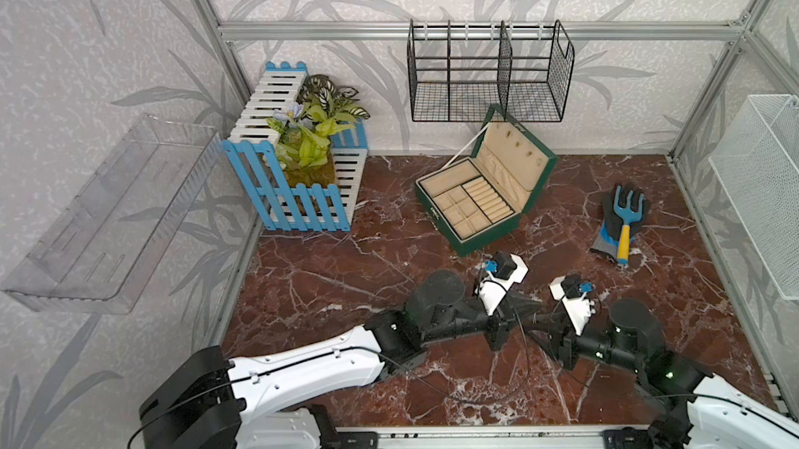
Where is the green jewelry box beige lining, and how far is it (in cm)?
(473, 200), 105.2 cm
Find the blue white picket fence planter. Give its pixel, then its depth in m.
(251, 148), 0.864 m
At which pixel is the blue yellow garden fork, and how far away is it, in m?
(628, 213), 1.074 m
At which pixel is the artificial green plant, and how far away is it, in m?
(303, 130), 0.899 m
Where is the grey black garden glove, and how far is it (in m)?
(605, 246), 1.030 m
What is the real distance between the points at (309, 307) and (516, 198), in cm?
54.1
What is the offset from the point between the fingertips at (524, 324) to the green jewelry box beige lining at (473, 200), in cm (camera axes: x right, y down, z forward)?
-8.4, -21.7, 28.3
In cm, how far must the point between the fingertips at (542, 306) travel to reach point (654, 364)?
18.1
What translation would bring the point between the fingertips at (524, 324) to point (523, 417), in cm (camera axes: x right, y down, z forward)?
0.2, 18.3, 2.4
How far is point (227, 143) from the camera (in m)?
0.86
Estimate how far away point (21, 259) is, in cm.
55.2
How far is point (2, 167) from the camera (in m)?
0.53
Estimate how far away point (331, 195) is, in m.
0.96
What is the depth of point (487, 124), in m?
1.09
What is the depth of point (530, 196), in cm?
100.4
